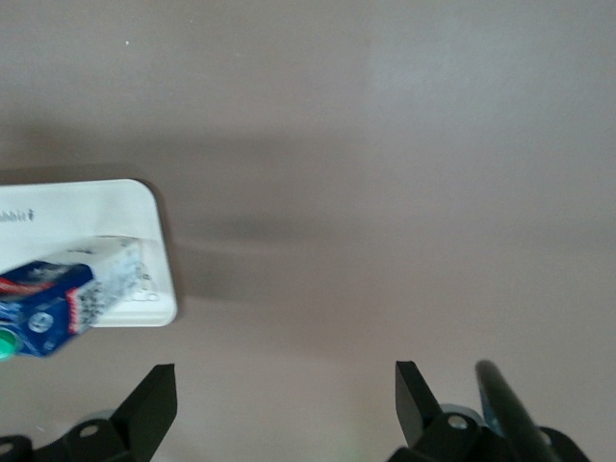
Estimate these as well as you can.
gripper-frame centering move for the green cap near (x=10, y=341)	left 0.256 m, then down 0.056 m
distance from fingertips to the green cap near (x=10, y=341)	0.309 m
